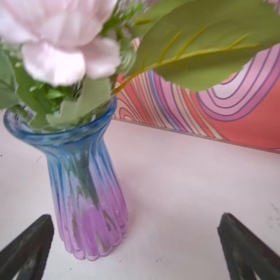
Question: whats the distance gripper tips -> the purple vase seen at column 86, row 192
A. 12.0 cm
B. 21.2 cm
Answer: A. 12.0 cm

